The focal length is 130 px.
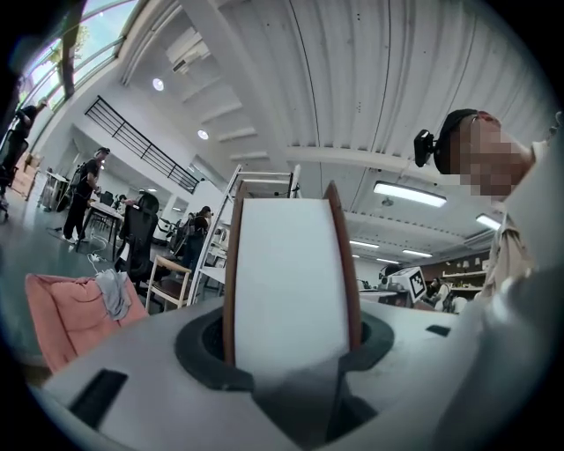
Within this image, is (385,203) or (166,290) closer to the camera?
(166,290)

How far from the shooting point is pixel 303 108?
1257 mm

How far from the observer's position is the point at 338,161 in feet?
5.483

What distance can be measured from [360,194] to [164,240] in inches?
260.15

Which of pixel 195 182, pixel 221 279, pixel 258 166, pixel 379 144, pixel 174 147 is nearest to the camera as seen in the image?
pixel 221 279

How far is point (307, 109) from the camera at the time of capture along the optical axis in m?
1.254

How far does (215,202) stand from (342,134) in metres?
5.045

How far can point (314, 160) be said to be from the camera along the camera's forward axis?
181.1 cm

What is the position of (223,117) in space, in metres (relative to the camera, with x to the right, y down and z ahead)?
(-2.604, -4.721, 4.542)

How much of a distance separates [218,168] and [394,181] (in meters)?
7.986

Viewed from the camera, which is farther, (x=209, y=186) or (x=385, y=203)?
(x=209, y=186)

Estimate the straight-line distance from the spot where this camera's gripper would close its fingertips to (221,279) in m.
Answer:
0.939

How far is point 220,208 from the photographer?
3.524 ft

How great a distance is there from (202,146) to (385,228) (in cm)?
860.6

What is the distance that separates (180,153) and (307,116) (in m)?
6.601

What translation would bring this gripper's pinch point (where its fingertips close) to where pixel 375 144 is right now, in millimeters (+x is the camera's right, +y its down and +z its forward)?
(1192, -1119, 1249)

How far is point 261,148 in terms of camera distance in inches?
230.40

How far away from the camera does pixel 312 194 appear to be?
9.901 feet

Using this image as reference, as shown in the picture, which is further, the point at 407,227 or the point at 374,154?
the point at 407,227

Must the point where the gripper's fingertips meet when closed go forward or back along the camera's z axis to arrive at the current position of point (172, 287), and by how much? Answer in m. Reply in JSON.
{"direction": "forward", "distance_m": 0.857}

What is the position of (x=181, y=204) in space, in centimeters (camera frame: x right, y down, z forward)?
(-508.1, -105.2, 562.4)

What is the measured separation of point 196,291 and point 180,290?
11.40 inches

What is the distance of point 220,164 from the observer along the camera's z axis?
6.907 metres

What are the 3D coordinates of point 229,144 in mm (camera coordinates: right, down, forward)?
(-2854, -4314, 6144)

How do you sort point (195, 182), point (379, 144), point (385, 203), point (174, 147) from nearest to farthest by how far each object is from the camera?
point (379, 144)
point (385, 203)
point (174, 147)
point (195, 182)

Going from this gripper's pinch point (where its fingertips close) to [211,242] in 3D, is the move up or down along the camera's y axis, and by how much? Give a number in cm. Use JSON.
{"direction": "down", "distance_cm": 8.7}

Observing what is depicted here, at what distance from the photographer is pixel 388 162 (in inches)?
55.06
